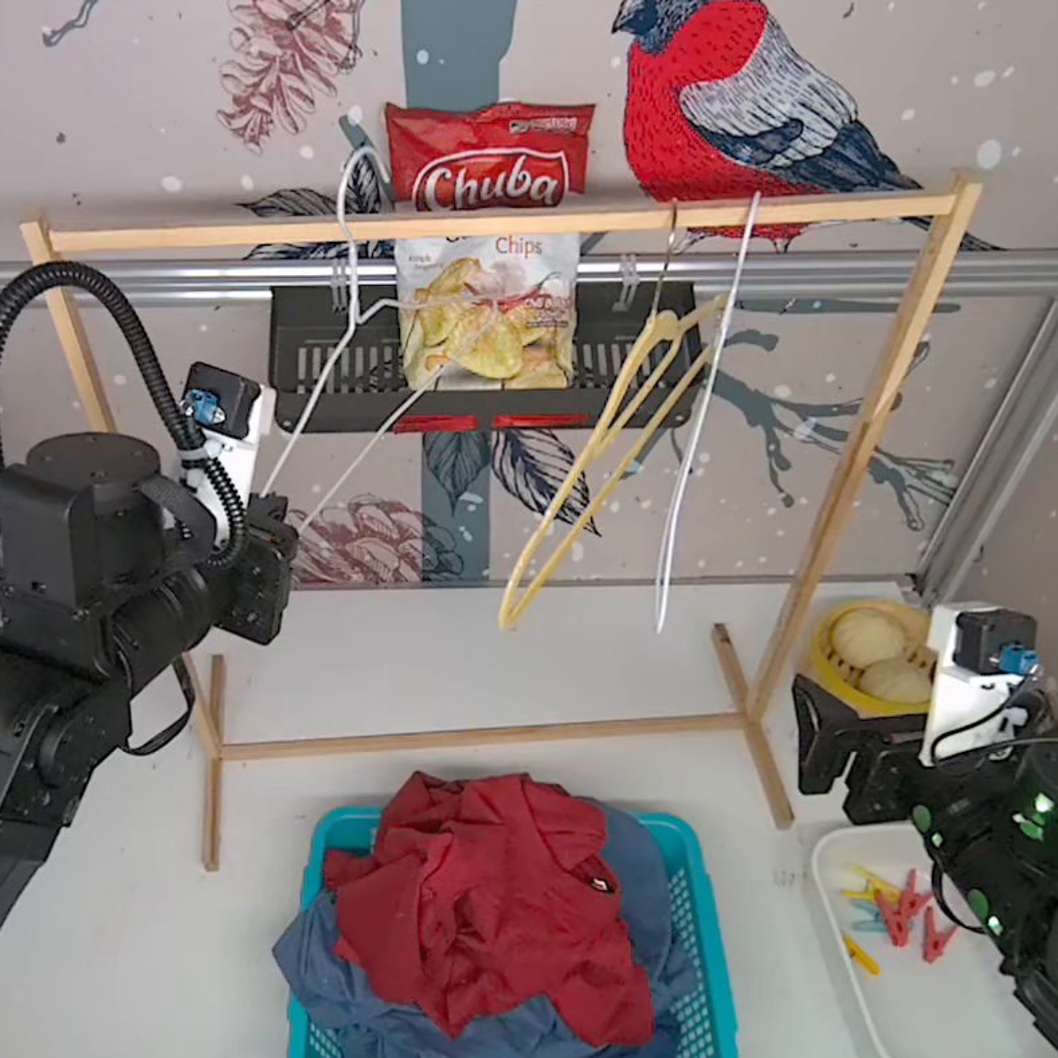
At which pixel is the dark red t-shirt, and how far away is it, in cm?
(471, 892), 69.8 cm
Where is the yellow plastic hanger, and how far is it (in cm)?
(525, 602), 71.0 cm
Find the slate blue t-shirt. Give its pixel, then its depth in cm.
(376, 1030), 80.0 cm
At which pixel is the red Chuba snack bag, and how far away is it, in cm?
(498, 156), 85.9 cm
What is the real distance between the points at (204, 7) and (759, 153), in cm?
50.4
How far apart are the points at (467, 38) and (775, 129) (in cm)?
29.0
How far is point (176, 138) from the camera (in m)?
0.878
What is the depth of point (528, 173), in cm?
85.6
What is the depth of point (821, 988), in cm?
90.2
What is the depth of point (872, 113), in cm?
87.1
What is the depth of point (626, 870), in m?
0.895
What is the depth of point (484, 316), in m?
0.869
